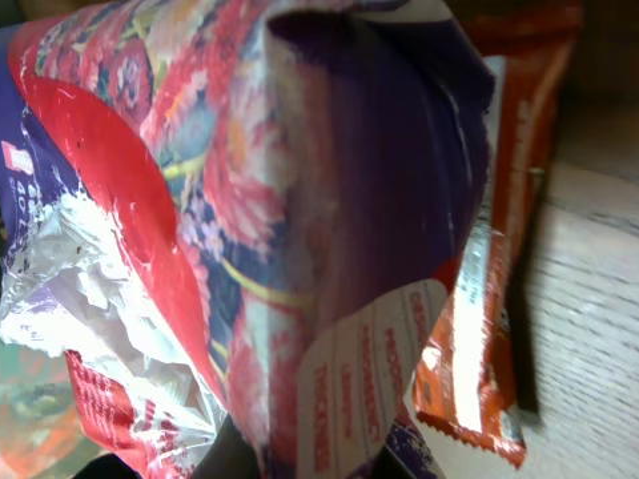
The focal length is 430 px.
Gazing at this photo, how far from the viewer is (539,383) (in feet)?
0.582

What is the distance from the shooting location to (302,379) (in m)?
0.062

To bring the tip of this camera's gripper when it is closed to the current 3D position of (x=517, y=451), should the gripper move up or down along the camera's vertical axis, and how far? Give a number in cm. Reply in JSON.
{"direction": "down", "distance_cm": 5.1}

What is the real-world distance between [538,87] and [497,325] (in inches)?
3.08

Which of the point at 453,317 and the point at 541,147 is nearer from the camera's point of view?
the point at 541,147

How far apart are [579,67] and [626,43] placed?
0.43 inches

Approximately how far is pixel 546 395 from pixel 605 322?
45 millimetres

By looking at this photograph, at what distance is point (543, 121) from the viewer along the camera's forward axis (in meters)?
0.120

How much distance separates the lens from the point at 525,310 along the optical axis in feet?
0.552

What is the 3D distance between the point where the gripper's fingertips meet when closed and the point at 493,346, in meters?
0.092

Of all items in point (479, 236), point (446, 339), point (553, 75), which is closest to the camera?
point (553, 75)

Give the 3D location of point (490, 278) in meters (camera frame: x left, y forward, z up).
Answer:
(-0.054, 0.143, -0.013)

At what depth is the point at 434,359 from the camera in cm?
17.5

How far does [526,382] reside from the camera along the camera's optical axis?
0.596 ft

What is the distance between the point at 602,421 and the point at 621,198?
0.088 meters

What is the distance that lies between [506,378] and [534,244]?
52mm

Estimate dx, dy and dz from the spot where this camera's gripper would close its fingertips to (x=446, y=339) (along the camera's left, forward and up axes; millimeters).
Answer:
(-55, 70, -3)

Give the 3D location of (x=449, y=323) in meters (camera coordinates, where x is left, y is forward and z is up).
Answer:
(-0.046, 0.160, -0.031)

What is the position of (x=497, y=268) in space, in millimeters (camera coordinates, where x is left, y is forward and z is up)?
(-55, 140, -9)

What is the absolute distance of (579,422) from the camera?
173 mm

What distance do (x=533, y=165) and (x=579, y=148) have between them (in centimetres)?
1.8

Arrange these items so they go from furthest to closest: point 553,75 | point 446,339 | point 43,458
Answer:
point 43,458
point 446,339
point 553,75

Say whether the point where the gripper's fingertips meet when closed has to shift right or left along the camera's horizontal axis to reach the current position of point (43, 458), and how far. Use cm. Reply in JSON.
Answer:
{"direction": "left", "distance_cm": 71.6}

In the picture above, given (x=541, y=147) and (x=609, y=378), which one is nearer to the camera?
(x=541, y=147)

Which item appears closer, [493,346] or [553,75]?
[553,75]

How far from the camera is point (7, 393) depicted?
3.254ft

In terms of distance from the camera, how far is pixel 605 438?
168 mm
